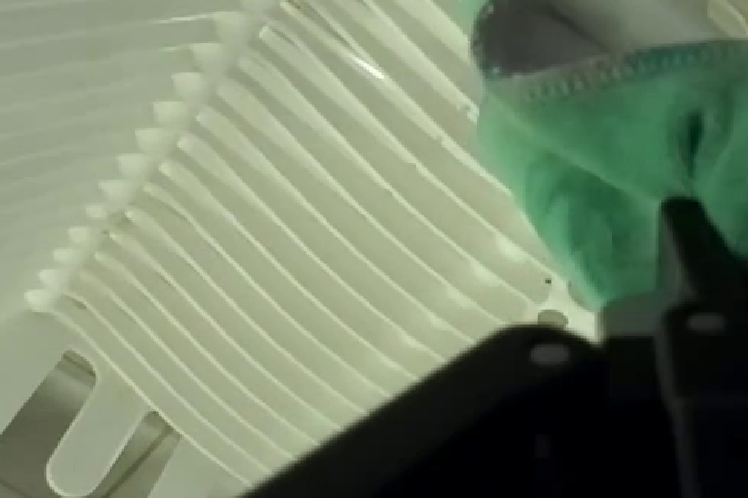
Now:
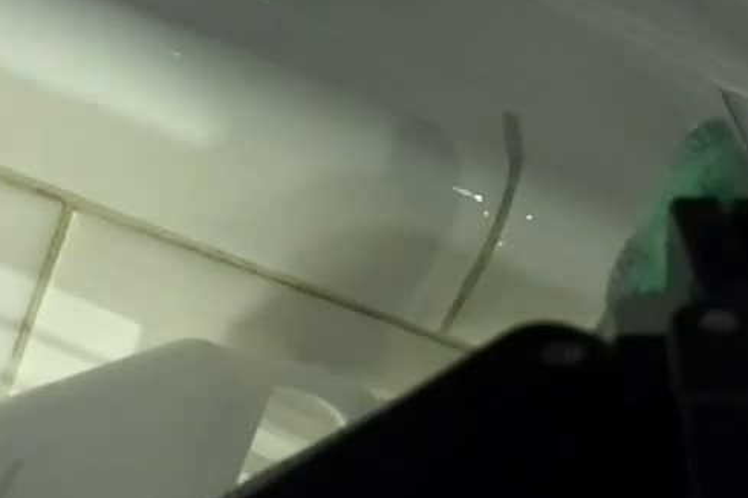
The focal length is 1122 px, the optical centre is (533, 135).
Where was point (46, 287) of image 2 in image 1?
out of view
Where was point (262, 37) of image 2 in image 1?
out of view
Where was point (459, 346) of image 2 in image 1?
out of view
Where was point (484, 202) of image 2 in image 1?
out of view
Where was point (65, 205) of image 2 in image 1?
out of view
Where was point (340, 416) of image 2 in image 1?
out of view
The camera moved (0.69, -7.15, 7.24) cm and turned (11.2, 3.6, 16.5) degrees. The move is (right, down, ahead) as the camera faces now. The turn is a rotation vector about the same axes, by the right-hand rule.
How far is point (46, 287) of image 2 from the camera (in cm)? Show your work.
Same point in image 1: out of view, so can't triangulate
Depth by eye ≈ 25.2 cm
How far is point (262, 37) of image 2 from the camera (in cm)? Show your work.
Same point in image 1: out of view, so can't triangulate
Depth by eye ≈ 25.6 cm
